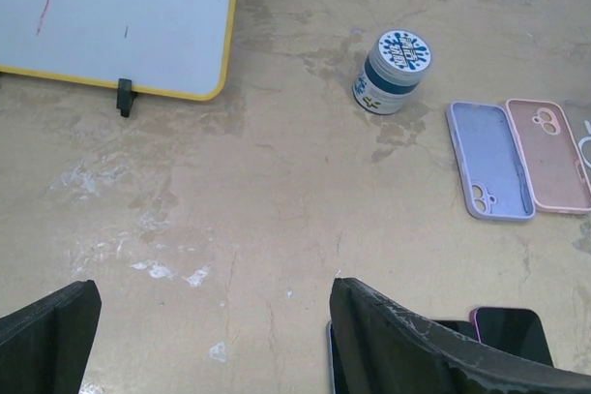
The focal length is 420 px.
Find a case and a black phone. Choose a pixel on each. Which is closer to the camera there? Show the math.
Case: pixel (489, 160), depth ≈ 47.6 cm
Black phone: pixel (510, 326), depth ≈ 39.5 cm
Compare the depths: 39.5 < 47.6
Closer: black phone
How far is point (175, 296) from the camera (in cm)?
37.8
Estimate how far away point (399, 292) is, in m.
0.40
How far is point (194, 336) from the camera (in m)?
0.37
